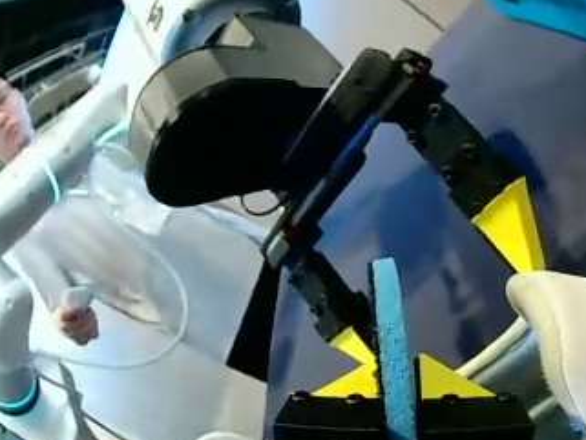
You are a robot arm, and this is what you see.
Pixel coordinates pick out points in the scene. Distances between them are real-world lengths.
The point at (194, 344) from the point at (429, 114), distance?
About 79.5 cm
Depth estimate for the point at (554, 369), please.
About 6.8 cm
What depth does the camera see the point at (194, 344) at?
About 82.0 cm
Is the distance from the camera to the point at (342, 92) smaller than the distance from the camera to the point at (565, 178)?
Yes
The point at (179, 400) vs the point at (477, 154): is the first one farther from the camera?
Yes
